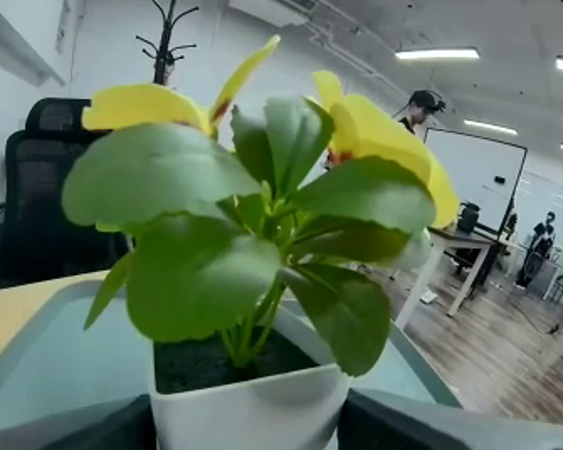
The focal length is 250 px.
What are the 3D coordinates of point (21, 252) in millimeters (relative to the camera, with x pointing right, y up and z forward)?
(-918, -58, 634)

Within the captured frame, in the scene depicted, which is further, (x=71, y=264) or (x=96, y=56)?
(x=96, y=56)

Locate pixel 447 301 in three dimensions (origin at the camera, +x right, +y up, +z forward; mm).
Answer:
(1813, -751, 2477)

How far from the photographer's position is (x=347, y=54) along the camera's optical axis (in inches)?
158.45

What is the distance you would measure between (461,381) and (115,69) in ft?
15.05

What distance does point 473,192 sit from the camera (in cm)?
263.9

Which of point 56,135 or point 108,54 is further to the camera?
point 108,54

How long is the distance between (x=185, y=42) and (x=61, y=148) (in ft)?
10.49

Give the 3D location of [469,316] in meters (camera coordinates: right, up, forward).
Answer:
(1.929, -0.835, 2.223)

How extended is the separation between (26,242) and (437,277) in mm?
3982

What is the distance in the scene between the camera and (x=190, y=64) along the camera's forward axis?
3178 millimetres

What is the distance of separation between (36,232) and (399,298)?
2713mm

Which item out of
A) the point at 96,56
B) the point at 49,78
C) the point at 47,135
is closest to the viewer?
the point at 47,135

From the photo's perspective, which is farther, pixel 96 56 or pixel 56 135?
pixel 96 56

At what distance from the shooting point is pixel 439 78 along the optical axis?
5227 millimetres

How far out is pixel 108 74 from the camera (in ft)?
8.68

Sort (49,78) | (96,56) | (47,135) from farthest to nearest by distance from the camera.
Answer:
(96,56)
(49,78)
(47,135)

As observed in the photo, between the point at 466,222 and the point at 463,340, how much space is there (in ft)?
3.08

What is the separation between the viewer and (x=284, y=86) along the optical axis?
4076 millimetres

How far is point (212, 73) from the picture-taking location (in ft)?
11.11

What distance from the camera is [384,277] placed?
2.77 m

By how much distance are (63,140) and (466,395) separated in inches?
94.27

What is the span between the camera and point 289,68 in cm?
401.1
